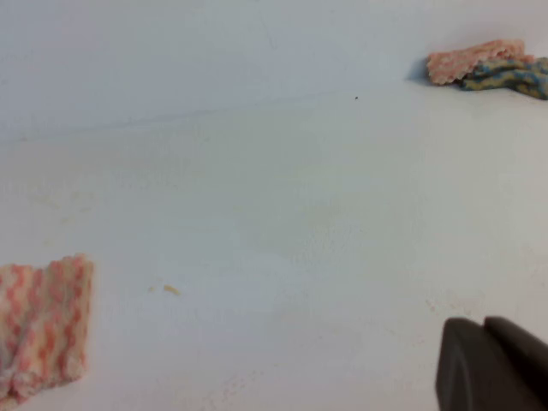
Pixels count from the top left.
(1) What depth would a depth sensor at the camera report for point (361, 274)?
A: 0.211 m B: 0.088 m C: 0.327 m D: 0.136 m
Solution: C
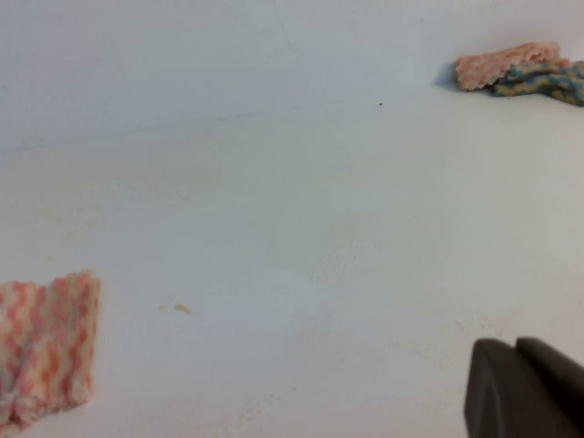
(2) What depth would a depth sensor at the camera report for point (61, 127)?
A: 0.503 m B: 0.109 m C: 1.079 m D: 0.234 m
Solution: A
